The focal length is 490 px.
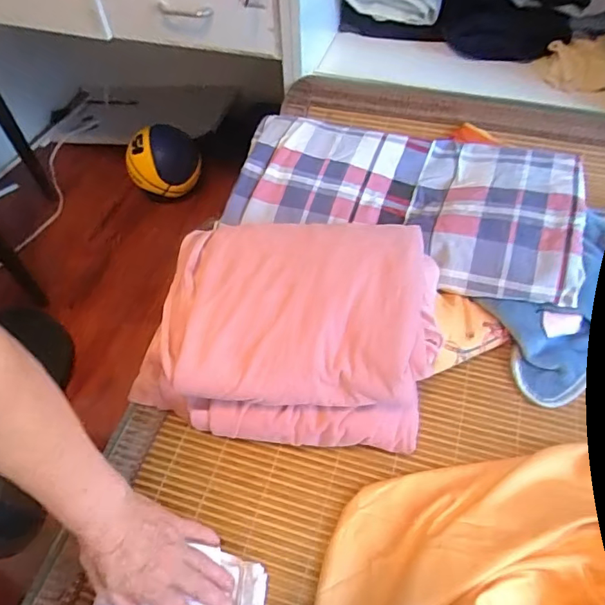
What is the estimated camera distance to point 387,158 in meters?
0.757

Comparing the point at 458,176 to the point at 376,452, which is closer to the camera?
the point at 376,452

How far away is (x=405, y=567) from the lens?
0.487 m

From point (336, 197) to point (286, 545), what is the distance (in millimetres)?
462

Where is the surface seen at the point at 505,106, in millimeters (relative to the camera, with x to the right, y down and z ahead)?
(341, -329, 821)

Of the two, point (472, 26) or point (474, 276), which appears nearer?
point (474, 276)

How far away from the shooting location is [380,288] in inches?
20.41

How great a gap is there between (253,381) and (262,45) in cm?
64.1

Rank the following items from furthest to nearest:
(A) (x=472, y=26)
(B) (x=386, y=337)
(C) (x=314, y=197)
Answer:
(A) (x=472, y=26), (C) (x=314, y=197), (B) (x=386, y=337)

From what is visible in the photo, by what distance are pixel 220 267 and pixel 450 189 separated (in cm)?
36.4

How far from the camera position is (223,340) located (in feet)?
1.714

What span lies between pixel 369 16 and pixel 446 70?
7.39 inches

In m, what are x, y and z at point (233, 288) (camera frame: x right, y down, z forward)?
(-0.077, -0.015, 0.548)

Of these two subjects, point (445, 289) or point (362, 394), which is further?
point (445, 289)

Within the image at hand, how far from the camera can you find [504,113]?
0.826 metres

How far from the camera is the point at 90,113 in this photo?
169.6 cm

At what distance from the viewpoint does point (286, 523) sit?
1.800ft

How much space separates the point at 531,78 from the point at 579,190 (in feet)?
1.202

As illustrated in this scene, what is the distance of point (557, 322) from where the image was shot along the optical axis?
0.629 m

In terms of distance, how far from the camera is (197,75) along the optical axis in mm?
1542

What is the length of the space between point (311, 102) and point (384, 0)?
10.15 inches

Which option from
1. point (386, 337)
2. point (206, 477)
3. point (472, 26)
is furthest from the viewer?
point (472, 26)

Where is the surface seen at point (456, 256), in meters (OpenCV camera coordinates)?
(0.205, -0.061, 0.650)
